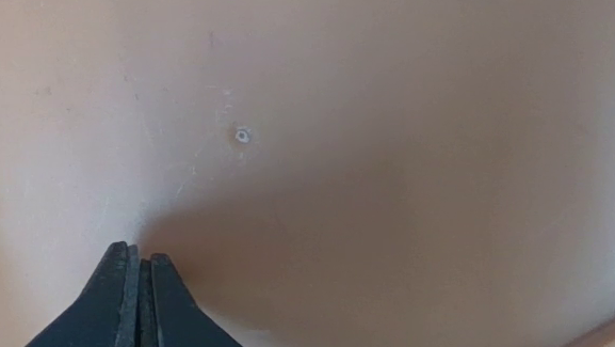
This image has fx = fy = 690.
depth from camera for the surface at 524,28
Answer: 12.2 cm.
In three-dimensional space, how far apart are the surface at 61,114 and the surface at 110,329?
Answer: 6.9 cm.
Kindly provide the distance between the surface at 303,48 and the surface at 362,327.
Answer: 5.5 cm.
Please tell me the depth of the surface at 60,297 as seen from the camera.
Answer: 15.7 cm.
